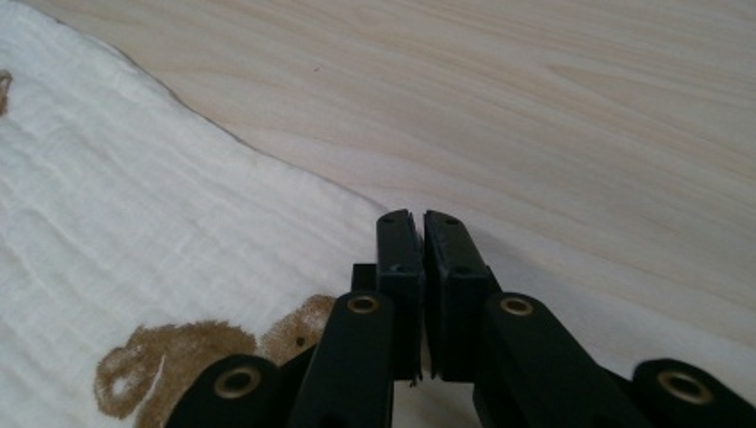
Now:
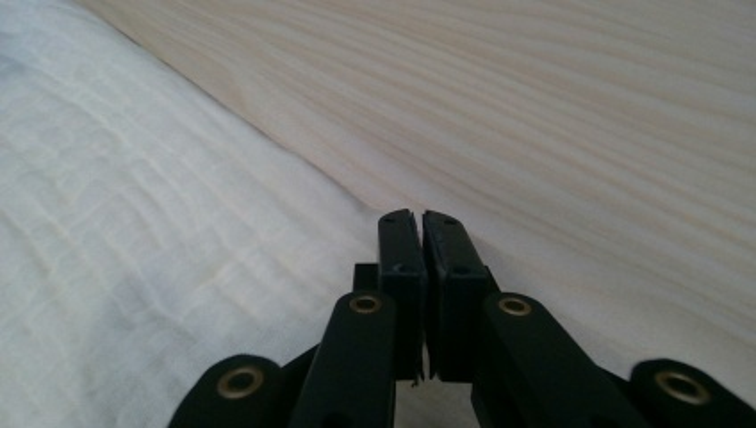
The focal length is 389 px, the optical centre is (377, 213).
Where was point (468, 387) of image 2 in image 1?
on the gripper
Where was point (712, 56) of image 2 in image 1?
[630, 250]
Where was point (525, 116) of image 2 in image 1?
hidden
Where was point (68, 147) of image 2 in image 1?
out of view
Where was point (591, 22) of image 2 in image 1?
[481, 198]
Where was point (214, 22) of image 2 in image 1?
[39, 221]
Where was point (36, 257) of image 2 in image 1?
out of view
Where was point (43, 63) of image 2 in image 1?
out of view
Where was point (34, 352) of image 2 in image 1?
out of view
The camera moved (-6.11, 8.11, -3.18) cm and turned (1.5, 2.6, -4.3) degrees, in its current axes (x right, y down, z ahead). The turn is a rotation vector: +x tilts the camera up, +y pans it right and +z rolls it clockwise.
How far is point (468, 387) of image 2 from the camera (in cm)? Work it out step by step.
Match in image 1: it moves with the camera, so can't triangulate
Depth by eye: about 8.3 cm
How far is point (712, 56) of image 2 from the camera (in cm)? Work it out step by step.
Match in image 1: (630, 250)
Lens distortion: small
Without the rotation = (630, 250) rotated by (-1.5, -2.6, 4.3) degrees = (603, 277)
Disparity in y = 277 - 56 = 221 px
Pixels from centre = 277 - 213 = 64 px
Depth = (focal length * move down - pixels from centre * move ahead) / disparity = (389 * 8.11 - 64 * (-3.18)) / 221 = (3154.79 - (-203.52)) / 221 = 3358.31 / 221 = 15.2 cm
